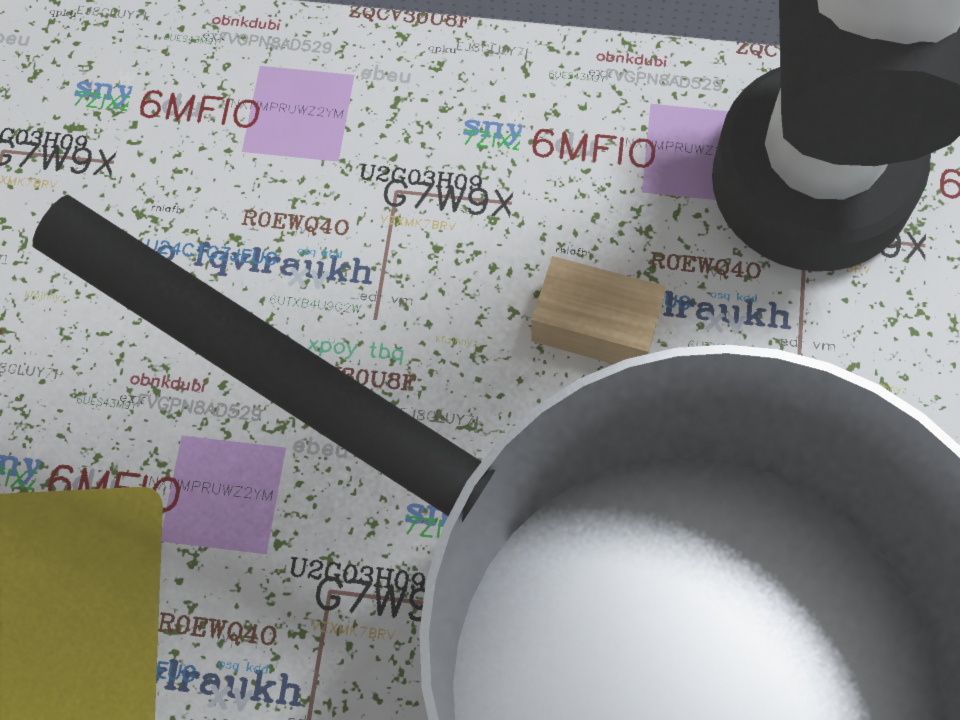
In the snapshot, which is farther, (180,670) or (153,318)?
(180,670)

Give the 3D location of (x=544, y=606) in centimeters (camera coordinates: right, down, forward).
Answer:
(2.6, 9.8, 56.4)

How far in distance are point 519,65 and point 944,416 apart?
0.246 metres

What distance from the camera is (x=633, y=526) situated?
57.5cm

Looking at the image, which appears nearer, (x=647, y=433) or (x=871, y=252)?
(x=647, y=433)

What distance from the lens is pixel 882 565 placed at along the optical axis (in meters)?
0.566

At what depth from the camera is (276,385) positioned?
471 millimetres

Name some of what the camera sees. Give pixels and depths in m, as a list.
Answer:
- block (596, 312): 0.587 m

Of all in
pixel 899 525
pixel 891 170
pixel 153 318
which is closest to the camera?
pixel 153 318

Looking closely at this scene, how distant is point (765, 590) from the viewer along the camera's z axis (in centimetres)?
56.4

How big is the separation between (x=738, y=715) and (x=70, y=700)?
0.261 m

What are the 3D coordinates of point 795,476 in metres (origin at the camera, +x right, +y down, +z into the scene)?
(0.127, 0.047, 0.572)

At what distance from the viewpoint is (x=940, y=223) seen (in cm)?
62.4

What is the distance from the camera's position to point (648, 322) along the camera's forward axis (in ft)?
1.918

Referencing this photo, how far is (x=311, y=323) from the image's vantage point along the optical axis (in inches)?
24.19

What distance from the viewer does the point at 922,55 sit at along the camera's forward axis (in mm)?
481

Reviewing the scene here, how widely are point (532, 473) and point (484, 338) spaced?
9.9 centimetres

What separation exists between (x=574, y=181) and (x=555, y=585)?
0.601 ft
